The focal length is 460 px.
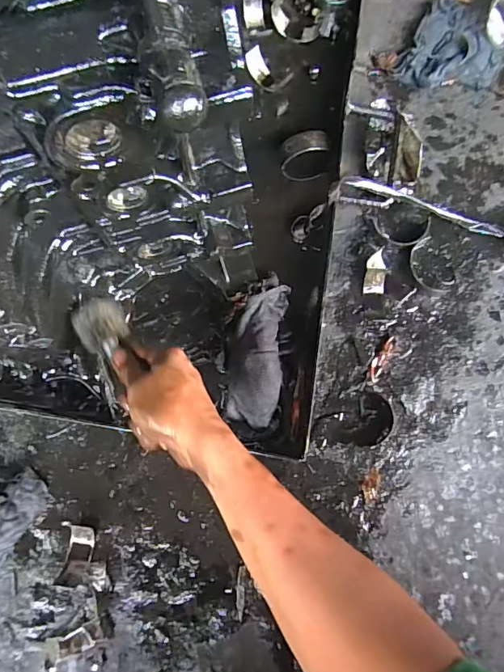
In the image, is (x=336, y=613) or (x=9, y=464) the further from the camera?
(x=9, y=464)

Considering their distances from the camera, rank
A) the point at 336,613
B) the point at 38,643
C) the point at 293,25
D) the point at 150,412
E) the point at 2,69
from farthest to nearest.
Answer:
the point at 293,25 → the point at 38,643 → the point at 150,412 → the point at 336,613 → the point at 2,69

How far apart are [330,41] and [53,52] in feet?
1.717

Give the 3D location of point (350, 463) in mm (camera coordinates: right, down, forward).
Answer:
(109, 141, 507)

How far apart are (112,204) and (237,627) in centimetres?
42.8

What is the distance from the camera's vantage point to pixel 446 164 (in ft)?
1.975

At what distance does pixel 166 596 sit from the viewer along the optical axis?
47.7 centimetres

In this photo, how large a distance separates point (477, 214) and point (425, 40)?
25.1cm

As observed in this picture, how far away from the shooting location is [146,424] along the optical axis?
363mm

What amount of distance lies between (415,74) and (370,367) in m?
0.405

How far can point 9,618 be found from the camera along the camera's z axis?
0.475 meters

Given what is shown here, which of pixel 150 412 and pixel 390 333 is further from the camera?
pixel 390 333

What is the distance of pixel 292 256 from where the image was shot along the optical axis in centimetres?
56.7

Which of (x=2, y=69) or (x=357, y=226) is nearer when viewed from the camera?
(x=2, y=69)

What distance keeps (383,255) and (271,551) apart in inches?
15.41

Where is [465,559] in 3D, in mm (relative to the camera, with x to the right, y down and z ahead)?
(228, 239, 492)

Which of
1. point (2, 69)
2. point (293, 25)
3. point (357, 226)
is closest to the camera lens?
point (2, 69)

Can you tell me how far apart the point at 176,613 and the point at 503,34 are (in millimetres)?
829

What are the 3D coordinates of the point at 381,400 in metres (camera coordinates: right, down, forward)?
(0.145, 0.073, 0.516)

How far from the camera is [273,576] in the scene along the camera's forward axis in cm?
30.5

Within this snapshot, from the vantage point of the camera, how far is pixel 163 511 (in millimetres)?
495

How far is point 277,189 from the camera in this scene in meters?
0.606

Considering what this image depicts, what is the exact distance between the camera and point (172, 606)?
47.6 cm
